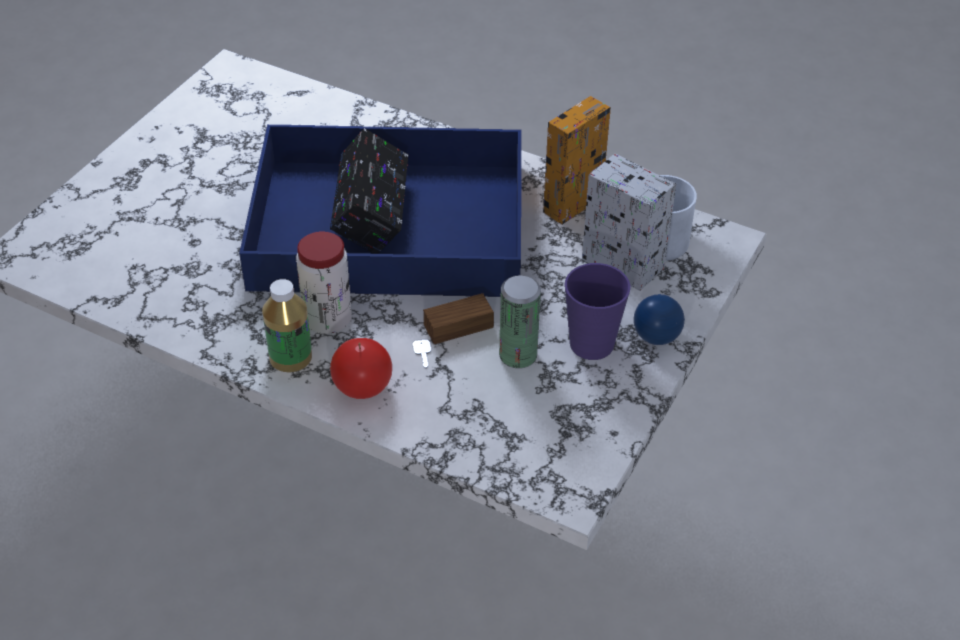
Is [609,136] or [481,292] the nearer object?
[481,292]

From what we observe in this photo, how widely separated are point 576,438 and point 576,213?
0.447m

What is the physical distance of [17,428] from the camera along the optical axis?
108.80 inches

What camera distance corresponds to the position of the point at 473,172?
2.175 m

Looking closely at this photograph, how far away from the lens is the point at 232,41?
12.267 ft

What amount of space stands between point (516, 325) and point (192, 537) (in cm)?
104.8

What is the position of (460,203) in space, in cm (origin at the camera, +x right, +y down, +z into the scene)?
(-3.0, -18.2, 212.2)

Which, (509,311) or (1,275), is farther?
(1,275)

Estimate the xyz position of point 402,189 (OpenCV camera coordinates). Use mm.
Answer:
(-117, -198, 2061)

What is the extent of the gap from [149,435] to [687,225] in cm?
128.4

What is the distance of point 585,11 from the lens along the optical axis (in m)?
3.859

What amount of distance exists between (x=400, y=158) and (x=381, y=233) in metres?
0.160

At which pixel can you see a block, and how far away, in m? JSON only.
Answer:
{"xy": [458, 318], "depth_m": 1.903}

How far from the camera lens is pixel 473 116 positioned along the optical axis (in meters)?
3.510

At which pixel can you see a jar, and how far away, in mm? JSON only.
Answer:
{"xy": [324, 281], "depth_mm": 1845}

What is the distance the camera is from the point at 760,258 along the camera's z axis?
3140 mm

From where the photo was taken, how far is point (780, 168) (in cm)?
337.2

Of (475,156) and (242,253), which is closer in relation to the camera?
(242,253)

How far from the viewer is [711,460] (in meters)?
2.721
